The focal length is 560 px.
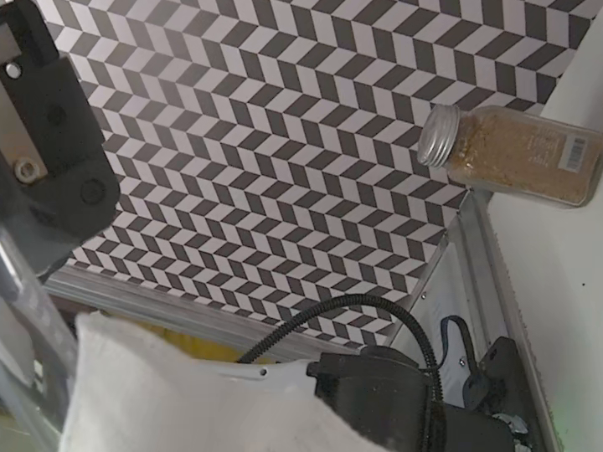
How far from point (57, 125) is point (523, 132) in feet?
1.098

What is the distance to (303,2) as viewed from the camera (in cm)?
55.1

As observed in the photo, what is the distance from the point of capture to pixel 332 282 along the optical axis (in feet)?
2.432

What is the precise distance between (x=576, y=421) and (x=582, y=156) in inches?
6.19

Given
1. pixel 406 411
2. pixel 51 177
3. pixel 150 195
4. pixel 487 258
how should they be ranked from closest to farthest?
pixel 51 177 → pixel 406 411 → pixel 487 258 → pixel 150 195

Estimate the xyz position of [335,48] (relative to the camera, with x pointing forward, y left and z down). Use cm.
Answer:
(57.6, -2.5, -15.5)

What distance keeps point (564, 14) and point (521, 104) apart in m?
0.075

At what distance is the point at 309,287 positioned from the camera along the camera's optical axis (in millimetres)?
747

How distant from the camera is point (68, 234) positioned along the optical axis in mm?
159

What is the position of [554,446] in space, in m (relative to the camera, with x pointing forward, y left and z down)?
(0.391, -0.153, 0.133)

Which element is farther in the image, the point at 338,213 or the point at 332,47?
the point at 338,213

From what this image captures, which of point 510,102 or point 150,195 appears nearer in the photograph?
point 510,102

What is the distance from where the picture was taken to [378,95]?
23.59 inches

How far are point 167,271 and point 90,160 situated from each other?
597mm

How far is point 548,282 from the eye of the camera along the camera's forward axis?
44.1 cm

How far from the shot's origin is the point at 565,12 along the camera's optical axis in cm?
54.8

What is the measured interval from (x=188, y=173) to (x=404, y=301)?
1.006 ft

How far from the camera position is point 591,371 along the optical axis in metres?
0.374

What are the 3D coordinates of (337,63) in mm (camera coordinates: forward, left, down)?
(584, -27, -144)

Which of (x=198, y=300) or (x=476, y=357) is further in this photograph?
(x=198, y=300)

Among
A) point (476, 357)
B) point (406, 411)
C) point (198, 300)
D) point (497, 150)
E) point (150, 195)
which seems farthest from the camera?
point (198, 300)

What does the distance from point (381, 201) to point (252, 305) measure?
0.722 feet

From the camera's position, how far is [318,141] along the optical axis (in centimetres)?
63.0
